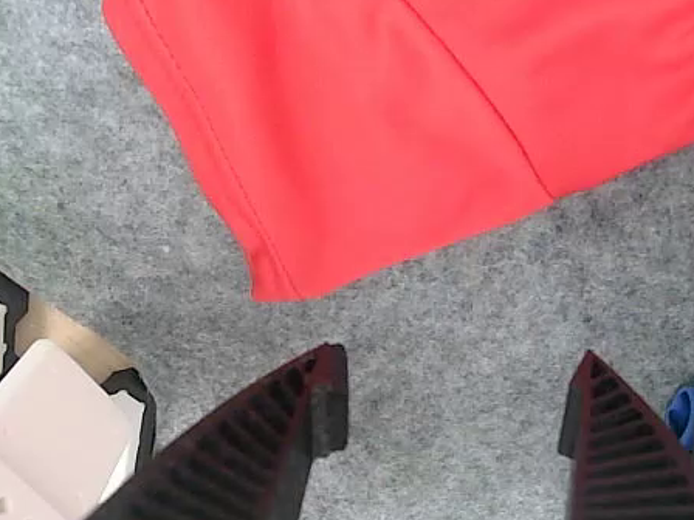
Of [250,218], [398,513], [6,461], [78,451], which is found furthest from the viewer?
[398,513]

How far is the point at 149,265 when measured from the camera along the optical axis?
0.749 feet

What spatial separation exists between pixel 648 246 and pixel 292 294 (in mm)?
115

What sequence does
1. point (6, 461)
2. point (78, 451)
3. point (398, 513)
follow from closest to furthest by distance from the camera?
1. point (6, 461)
2. point (78, 451)
3. point (398, 513)

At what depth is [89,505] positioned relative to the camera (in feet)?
0.62

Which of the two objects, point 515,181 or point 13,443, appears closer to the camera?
point 13,443

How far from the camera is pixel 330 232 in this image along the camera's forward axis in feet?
0.72

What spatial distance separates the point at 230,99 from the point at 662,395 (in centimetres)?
17.6

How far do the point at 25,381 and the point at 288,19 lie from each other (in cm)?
12.0

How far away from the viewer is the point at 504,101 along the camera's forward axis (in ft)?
0.64

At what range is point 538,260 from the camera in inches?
8.66

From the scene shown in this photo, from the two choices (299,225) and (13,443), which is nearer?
(13,443)

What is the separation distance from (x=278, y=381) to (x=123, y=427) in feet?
0.37

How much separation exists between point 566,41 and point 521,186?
0.04 meters

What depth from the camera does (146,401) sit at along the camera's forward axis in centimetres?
24.5

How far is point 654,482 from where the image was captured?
91 millimetres

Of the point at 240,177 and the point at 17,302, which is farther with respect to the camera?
the point at 17,302

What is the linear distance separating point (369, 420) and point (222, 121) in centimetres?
11.5

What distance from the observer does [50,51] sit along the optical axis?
201 millimetres

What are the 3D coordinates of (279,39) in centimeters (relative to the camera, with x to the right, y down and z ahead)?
(-1.9, -6.1, 19.6)

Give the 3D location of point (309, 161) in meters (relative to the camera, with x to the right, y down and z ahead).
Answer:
(-0.011, -0.029, 0.210)

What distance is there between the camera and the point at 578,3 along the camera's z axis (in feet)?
0.60

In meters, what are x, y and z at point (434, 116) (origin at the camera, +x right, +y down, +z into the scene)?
(0.025, -0.041, 0.198)
